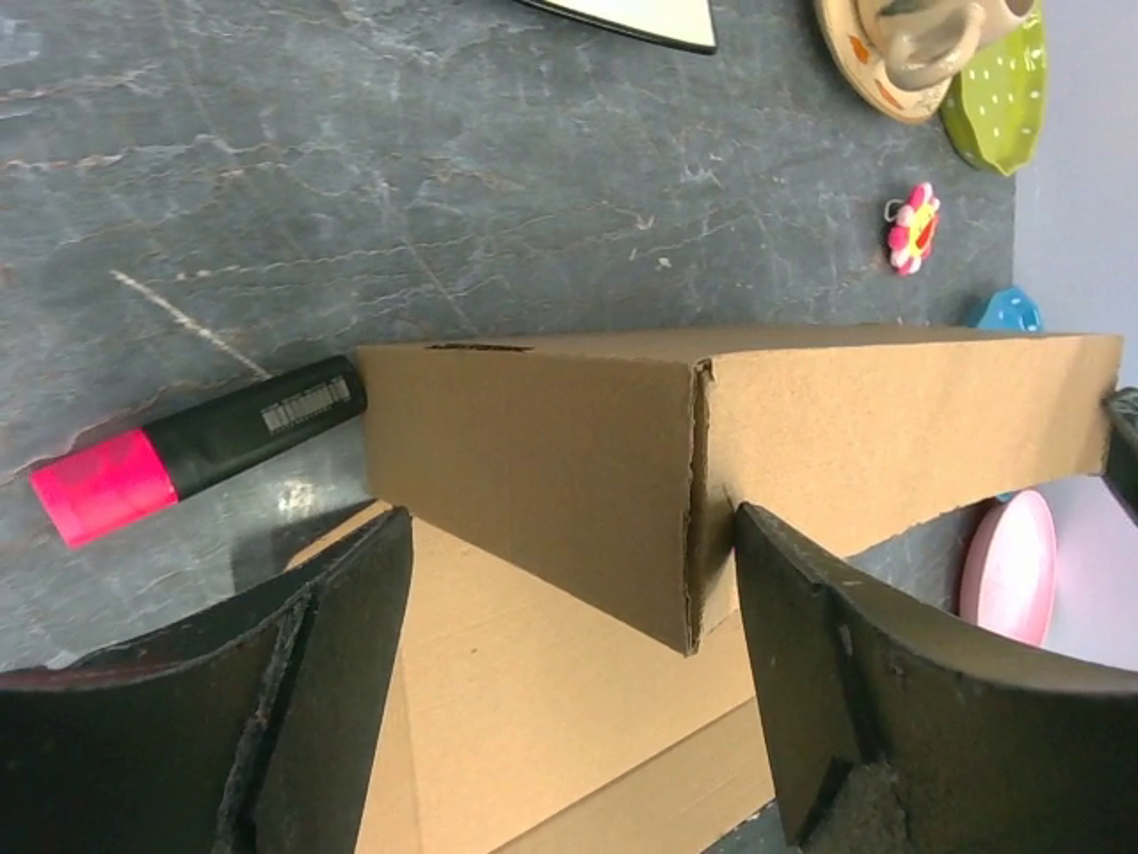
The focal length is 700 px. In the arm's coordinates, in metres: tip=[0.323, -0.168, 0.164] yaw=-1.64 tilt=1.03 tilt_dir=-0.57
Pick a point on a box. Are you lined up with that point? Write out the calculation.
Box: pixel (591, 458)
Spot straight below the gripper: (327, 469)
Gap right in the image ≈ 0.008 m
Gap up in the image ≈ 0.012 m
Image right, in the arm's axes = (cos(yaw), sin(yaw)) = (cos(-1.64), sin(-1.64)) = (-0.069, -0.998)
Image up, in the arm's axes = (-sin(yaw), cos(yaw)) = (0.998, -0.069)
Move = gap right × image right + gap up × image up = 0.008 × (-0.069, -0.998) + 0.012 × (0.998, -0.069) = (0.011, -0.009) m
Goal = tip + move = (0.323, -0.168) + (0.011, -0.009) = (0.334, -0.177) m
Length of the move = √(0.011² + (-0.009)²) = 0.014 m
Lined up (within 0.02 m)? 0.014 < 0.02, so yes
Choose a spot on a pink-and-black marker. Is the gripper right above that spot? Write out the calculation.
Pink-and-black marker: pixel (96, 490)
Spot straight below the gripper: (327, 469)
Gap right in the image ≈ -0.076 m
Gap up in the image ≈ -0.001 m
Image right, in the arm's axes = (cos(yaw), sin(yaw)) = (cos(-1.64), sin(-1.64)) = (-0.069, -0.998)
Image up, in the arm's axes = (-sin(yaw), cos(yaw)) = (0.998, -0.069)
Move = gap right × image right + gap up × image up = -0.076 × (-0.069, -0.998) + (-0.001) × (0.998, -0.069) = (0.004, 0.076) m
Goal = tip + move = (0.323, -0.168) + (0.004, 0.076) = (0.327, -0.092) m
Length of the move = √(0.004² + 0.076²) = 0.076 m
Lined up (within 0.02 m)? 0.076 ≥ 0.02, so no
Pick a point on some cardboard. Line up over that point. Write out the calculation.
Cardboard: pixel (546, 728)
Spot straight below the gripper: (327, 469)
Gap right in the image ≈ 0.108 m
Gap up in the image ≈ -0.137 m
Image right, in the arm's axes = (cos(yaw), sin(yaw)) = (cos(-1.64), sin(-1.64)) = (-0.069, -0.998)
Image up, in the arm's axes = (-sin(yaw), cos(yaw)) = (0.998, -0.069)
Move = gap right × image right + gap up × image up = 0.108 × (-0.069, -0.998) + (-0.137) × (0.998, -0.069) = (-0.144, -0.098) m
Goal = tip + move = (0.323, -0.168) + (-0.144, -0.098) = (0.179, -0.266) m
Length of the move = √((-0.144)² + (-0.098)²) = 0.174 m
Already lined up (within 0.02 m)? 0.174 ≥ 0.02, so no
